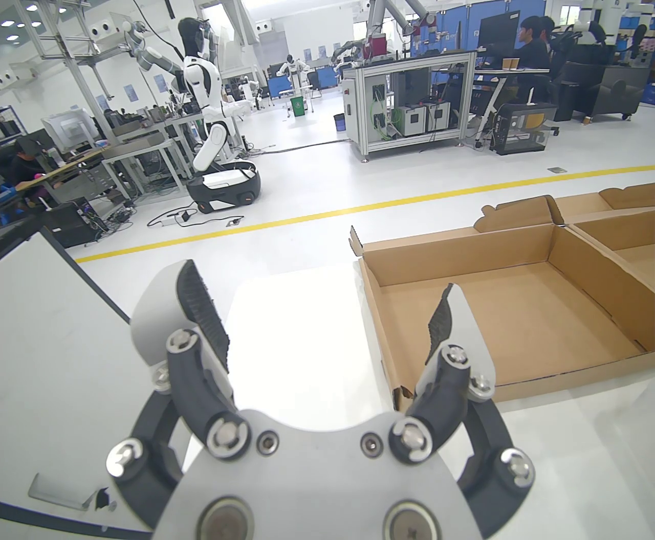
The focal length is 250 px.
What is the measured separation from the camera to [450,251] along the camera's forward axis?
0.390 metres

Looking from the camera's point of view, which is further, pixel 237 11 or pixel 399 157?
pixel 237 11

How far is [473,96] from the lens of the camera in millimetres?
2608

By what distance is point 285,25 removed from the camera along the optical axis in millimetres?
4615

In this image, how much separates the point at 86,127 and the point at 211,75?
2.305 meters

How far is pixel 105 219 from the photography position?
9.379ft

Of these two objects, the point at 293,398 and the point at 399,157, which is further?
the point at 399,157

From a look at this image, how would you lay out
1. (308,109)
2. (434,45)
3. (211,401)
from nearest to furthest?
(211,401) < (434,45) < (308,109)

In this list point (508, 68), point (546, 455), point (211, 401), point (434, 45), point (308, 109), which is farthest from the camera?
point (308, 109)

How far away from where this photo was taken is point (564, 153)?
223.3 centimetres

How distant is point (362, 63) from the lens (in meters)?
2.437

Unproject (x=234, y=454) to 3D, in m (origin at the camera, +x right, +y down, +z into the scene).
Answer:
(-0.019, 0.041, 0.053)

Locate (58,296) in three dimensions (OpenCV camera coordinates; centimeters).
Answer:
(-44.6, 4.0, 38.9)

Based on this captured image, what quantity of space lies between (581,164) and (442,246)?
288.8 cm

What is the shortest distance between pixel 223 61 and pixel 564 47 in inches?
227.78

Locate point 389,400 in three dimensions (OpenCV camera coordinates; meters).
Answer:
(0.083, 0.150, 0.284)

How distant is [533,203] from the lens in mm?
409

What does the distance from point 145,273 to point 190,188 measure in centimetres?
93.2

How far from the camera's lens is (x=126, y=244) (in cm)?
231.7

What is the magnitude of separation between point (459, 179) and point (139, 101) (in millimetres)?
5032

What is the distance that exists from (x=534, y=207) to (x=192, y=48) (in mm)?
2612

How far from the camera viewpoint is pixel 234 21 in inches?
173.74

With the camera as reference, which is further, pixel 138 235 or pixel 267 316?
pixel 138 235
